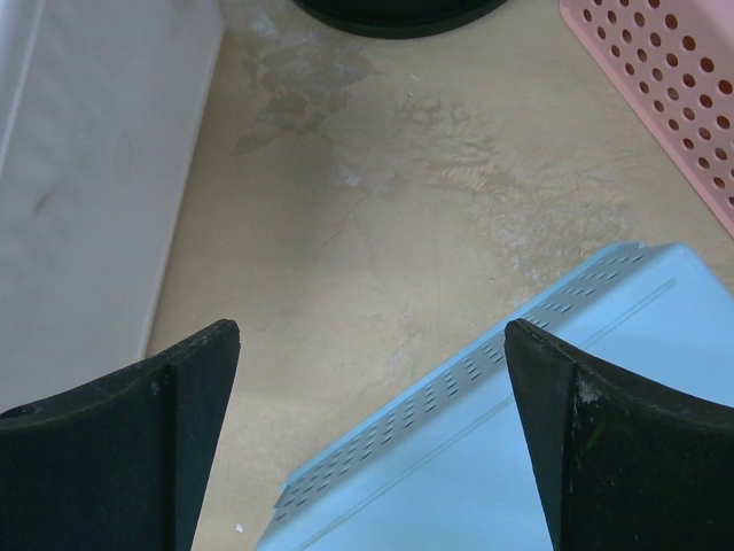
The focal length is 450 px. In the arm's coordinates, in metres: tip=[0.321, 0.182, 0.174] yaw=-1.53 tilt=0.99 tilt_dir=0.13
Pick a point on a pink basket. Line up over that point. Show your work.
Pink basket: at (665, 92)
Where the gripper would land: (406, 326)
Gap right in the picture ≈ 0.159 m
Gap up in the picture ≈ 0.138 m
Picture right, in the arm's axes = (cos(yaw), sin(yaw)) = (cos(-1.53), sin(-1.53)) = (0.041, -0.999)
Picture up, in the arm's axes = (-sin(yaw), cos(yaw)) = (0.999, 0.041)
Move = gap right × picture right + gap up × picture up = 0.159 × (0.041, -0.999) + 0.138 × (0.999, 0.041) = (0.144, -0.153) m
New position = tip + move = (0.321, 0.182) + (0.144, -0.153) = (0.465, 0.029) m
Length of the move = √(0.144² + (-0.153)²) = 0.210 m
Lined up to begin with (within 0.02 m)? 0.210 ≥ 0.02, so no
